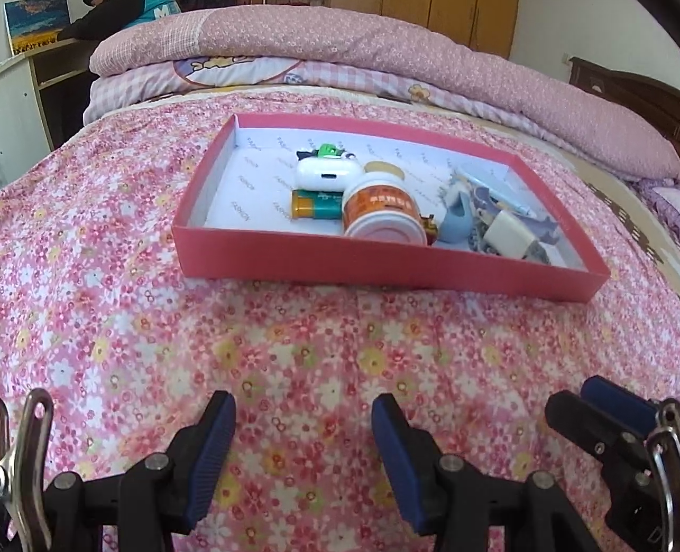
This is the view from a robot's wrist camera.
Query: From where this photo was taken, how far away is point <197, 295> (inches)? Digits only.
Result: 5.9
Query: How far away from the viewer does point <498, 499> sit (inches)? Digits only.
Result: 2.4
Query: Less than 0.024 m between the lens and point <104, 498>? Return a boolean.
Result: False
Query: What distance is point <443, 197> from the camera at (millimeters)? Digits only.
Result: 251
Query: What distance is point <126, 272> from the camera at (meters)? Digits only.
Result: 0.151
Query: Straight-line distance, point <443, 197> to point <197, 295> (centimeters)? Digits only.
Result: 19.9
